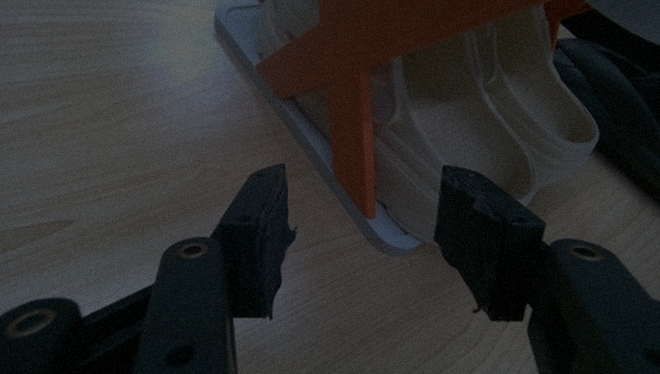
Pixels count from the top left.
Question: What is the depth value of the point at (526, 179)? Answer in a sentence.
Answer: The point at (526, 179) lies at roughly 0.203 meters from the camera.

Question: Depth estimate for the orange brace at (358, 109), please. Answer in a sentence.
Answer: The z-distance from the camera to the orange brace at (358, 109) is 0.181 meters.

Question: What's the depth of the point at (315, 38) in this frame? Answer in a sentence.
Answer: The point at (315, 38) lies at roughly 0.189 meters from the camera.

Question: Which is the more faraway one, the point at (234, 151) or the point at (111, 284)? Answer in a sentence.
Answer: Given the point at (234, 151) and the point at (111, 284), the farther one from the lens is the point at (234, 151).

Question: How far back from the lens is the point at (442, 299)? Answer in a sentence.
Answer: The z-distance from the camera to the point at (442, 299) is 0.213 meters.

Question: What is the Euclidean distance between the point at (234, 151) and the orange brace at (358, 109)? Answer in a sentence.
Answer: The point at (234, 151) and the orange brace at (358, 109) sit about 0.093 meters from each other.

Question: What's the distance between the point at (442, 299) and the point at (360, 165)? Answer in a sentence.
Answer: The point at (360, 165) lies at a distance from the point at (442, 299) of about 0.100 meters.

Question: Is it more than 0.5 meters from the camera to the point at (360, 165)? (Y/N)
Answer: N

